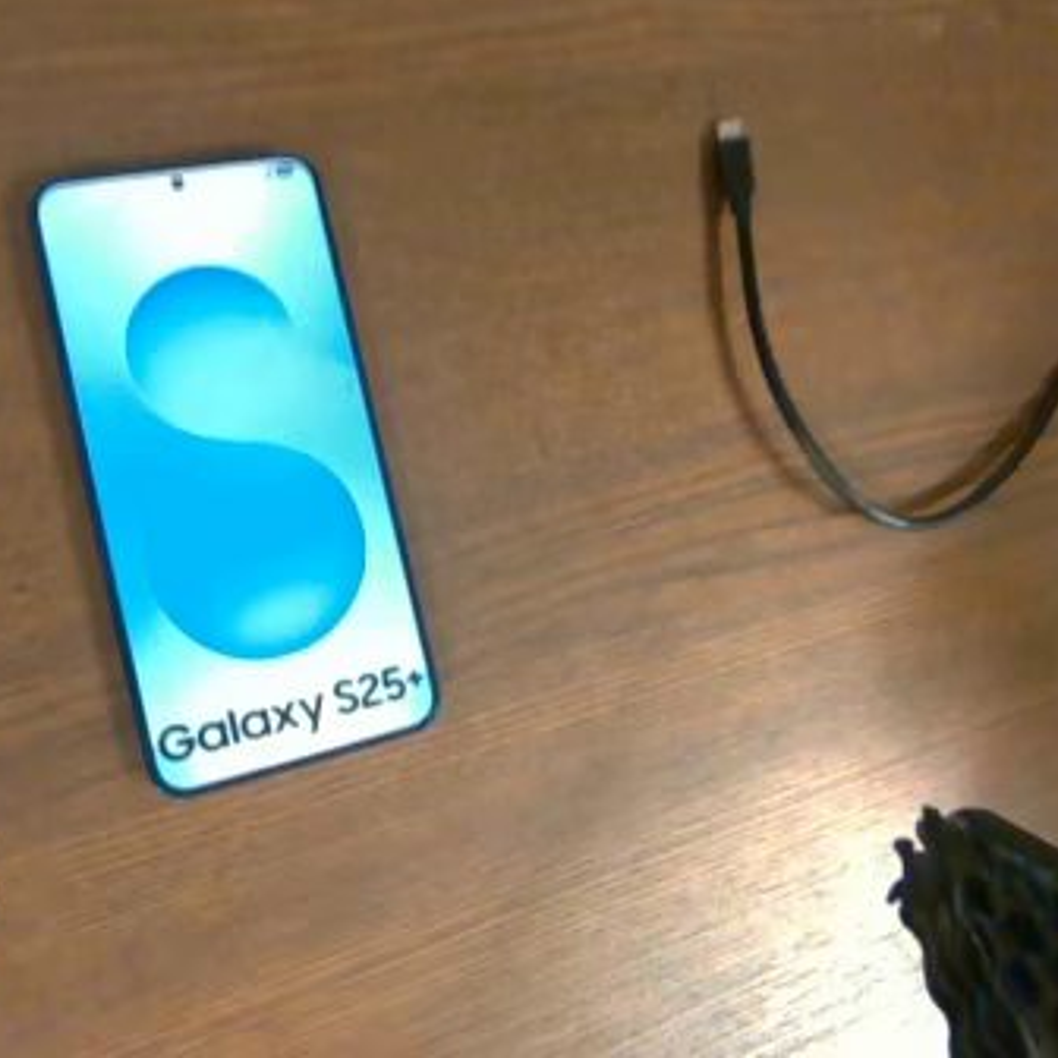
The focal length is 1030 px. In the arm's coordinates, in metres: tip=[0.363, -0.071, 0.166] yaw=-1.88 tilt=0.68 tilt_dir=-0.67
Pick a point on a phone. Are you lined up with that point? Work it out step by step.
Phone: pixel (234, 464)
Where the gripper would land if it went straight down: (266, 734)
Error right in the picture ≈ -0.011 m
Error up in the picture ≈ 0.069 m
Picture right, in the arm's axes = (cos(yaw), sin(yaw)) = (cos(-1.88), sin(-1.88)) = (-0.304, -0.953)
Picture up, in the arm's axes = (-sin(yaw), cos(yaw)) = (0.953, -0.304)
Move = error right × picture right + error up × picture up = -0.011 × (-0.304, -0.953) + 0.069 × (0.953, -0.304) = (0.069, -0.010) m
Goal = tip + move = (0.363, -0.071) + (0.069, -0.010) = (0.432, -0.081) m
Length of the move = √(0.069² + (-0.010)²) = 0.070 m
Lined up (within 0.02 m)? 0.070 ≥ 0.02, so no
